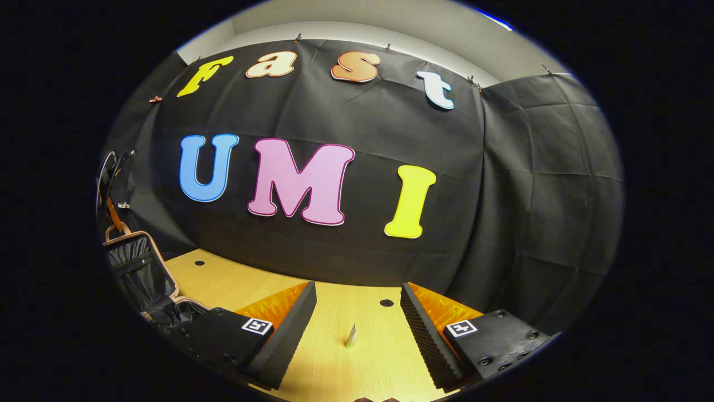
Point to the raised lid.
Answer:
[137,267]

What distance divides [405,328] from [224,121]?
1070 millimetres

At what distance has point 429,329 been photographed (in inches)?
2.72

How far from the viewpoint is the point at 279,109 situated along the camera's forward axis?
0.527m

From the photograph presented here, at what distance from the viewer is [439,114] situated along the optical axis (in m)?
0.645

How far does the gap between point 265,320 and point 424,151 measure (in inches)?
28.72

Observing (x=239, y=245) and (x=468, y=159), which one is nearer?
(x=239, y=245)

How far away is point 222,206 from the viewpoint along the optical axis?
52.9 cm

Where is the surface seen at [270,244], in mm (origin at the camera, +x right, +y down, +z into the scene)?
(-327, 163, 597)

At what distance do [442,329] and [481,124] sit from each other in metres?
1.051

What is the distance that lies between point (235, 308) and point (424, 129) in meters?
1.022

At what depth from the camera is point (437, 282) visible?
71.8cm

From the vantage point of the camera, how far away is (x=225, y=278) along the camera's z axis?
508 mm

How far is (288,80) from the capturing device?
0.519 meters

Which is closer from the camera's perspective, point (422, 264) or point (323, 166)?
point (323, 166)

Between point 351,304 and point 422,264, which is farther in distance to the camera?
point 422,264

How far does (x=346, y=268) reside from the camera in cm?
65.0

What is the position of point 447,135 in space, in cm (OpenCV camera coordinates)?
(39.5, -35.2, 66.0)
